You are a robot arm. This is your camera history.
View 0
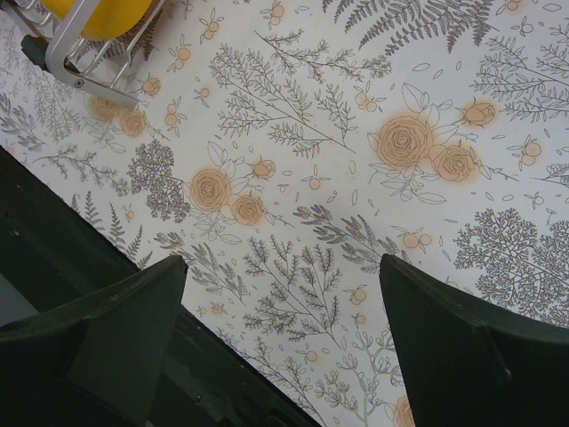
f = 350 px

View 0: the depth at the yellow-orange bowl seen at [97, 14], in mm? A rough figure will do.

255 mm.

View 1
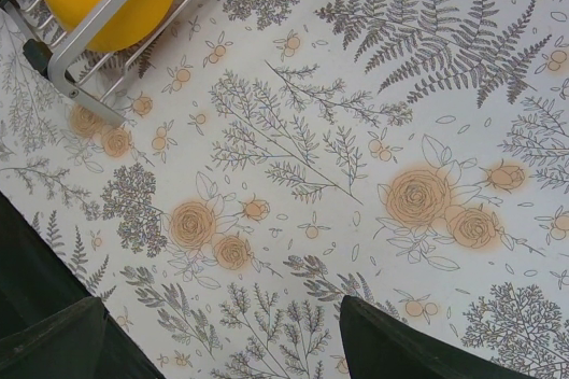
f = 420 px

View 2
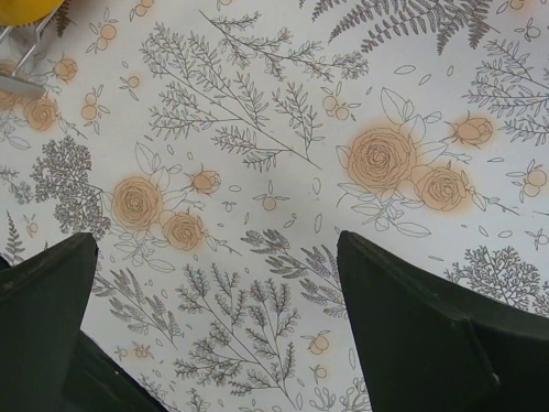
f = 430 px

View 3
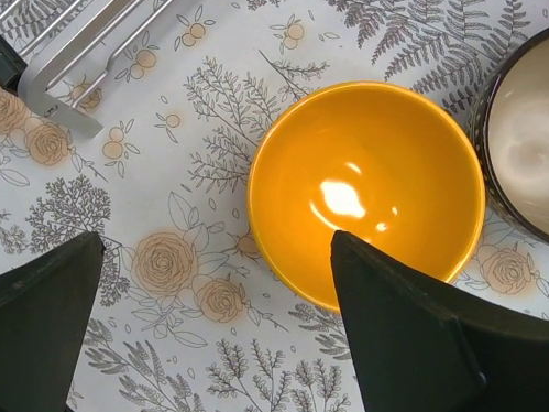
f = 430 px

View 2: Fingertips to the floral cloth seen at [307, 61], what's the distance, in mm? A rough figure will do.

178 mm.

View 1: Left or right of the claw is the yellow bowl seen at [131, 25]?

Left.

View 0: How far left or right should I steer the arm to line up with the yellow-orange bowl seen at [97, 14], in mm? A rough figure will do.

Left: 138 mm.

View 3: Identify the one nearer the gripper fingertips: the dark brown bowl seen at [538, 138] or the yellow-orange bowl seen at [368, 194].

The yellow-orange bowl.

